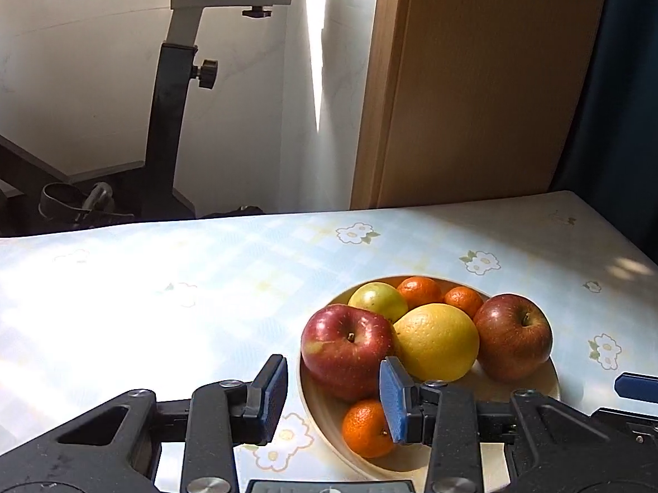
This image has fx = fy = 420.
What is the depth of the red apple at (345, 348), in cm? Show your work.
True size ≈ 5.9 cm
Endpoints: (331, 393), (358, 308)
Apparent size = sqrt((358 - 331)^2 + (393 - 308)^2) = 89 px
Distance = focal length * true size / apparent size = 420 * 5.9 / 89 = 27.8 cm
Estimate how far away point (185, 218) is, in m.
0.856
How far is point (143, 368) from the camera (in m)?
0.295
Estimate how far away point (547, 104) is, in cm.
50.2
